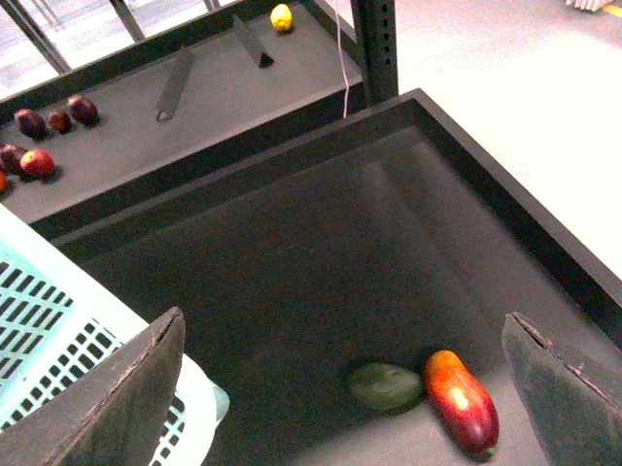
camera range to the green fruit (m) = 0.497
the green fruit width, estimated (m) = 0.060
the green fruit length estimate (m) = 0.101
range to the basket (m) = 0.412
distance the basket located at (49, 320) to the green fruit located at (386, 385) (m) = 0.401
